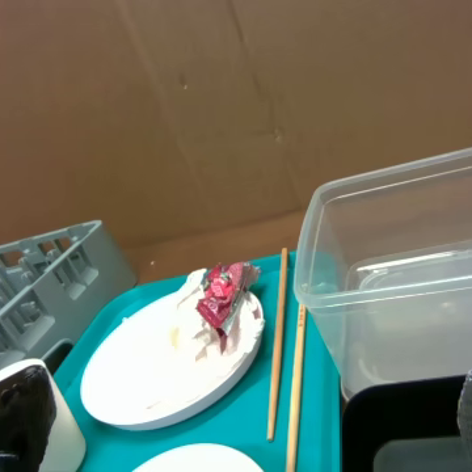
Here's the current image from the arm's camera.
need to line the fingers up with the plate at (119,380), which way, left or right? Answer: Left.
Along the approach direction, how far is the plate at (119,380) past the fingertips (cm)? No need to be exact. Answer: 24 centimeters.
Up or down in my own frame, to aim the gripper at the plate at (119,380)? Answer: Down.
